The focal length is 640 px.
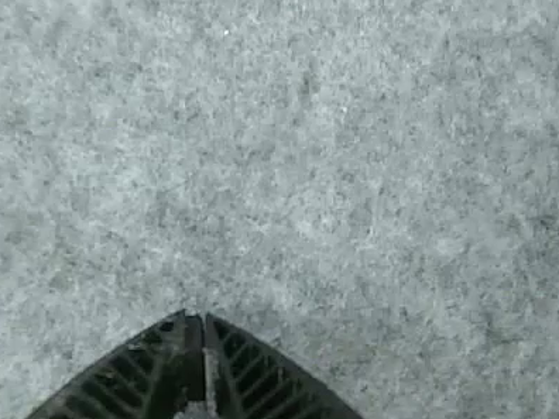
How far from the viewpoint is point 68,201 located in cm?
13.2

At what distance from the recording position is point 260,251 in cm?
14.0

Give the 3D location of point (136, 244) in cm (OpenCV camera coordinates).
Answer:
(-3.0, 0.7, 13.4)

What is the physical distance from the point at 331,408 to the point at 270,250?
0.048 meters

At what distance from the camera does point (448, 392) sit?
148mm

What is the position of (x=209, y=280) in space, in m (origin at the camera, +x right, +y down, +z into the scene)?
(-0.015, 0.015, 0.137)

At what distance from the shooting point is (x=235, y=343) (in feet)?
0.395

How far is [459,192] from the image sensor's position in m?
0.151

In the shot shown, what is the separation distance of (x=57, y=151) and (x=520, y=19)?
0.111 metres

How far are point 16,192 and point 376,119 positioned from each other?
0.080 meters

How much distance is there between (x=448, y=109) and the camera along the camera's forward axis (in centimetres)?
15.2

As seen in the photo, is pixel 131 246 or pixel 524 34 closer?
pixel 131 246

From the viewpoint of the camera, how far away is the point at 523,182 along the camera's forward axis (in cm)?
15.5

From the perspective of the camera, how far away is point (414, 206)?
149 millimetres

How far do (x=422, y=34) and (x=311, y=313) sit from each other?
6.9 cm

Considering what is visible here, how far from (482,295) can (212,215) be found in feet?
0.215

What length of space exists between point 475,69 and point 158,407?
0.105 m

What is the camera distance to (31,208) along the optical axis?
13.0 centimetres

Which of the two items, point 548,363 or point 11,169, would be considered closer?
point 11,169

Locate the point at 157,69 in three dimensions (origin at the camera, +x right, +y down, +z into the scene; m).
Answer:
(-0.026, -0.030, 0.138)
